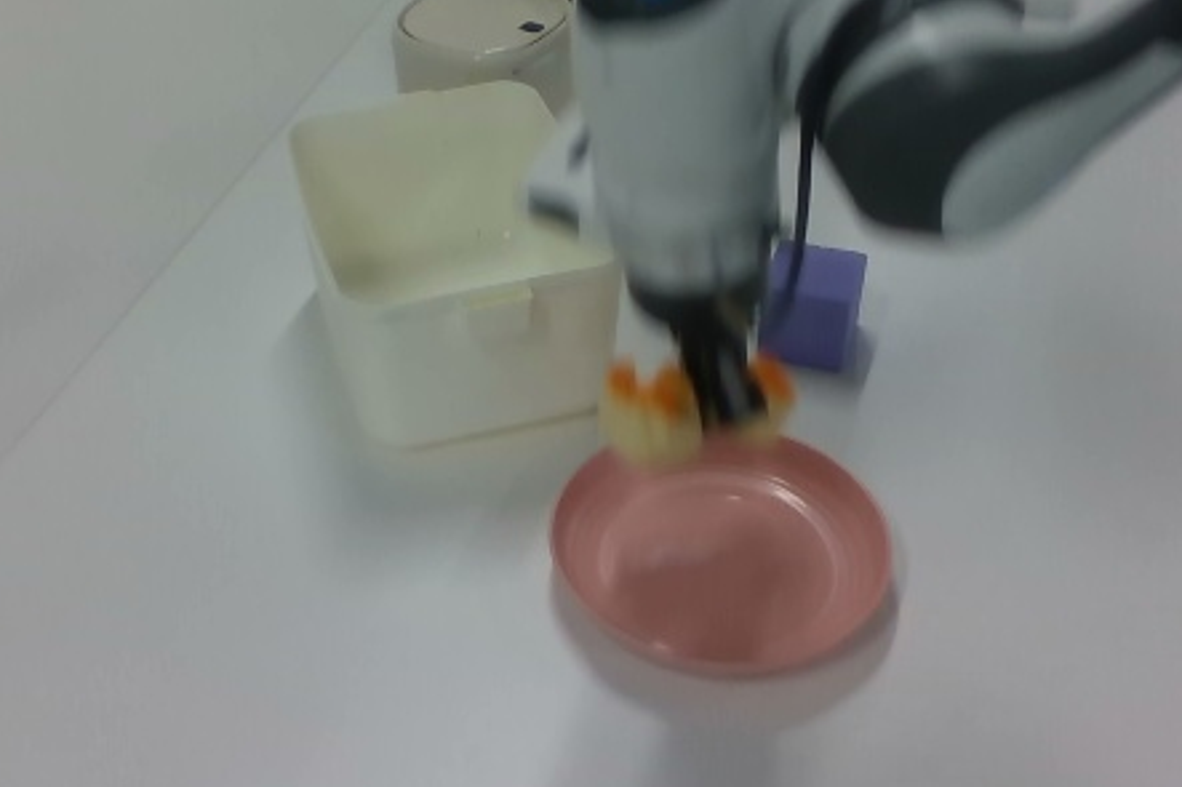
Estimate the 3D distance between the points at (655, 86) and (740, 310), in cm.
18.1
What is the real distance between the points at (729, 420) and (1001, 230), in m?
0.210
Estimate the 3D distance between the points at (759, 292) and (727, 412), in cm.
6.7
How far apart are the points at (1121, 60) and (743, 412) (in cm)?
27.4
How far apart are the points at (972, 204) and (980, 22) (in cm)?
7.3
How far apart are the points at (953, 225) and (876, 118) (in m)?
0.053
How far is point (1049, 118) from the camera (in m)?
0.633
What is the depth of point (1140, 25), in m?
0.633
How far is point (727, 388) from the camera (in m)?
0.836
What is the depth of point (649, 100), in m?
0.674
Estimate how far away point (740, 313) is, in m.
0.810
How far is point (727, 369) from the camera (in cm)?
83.7
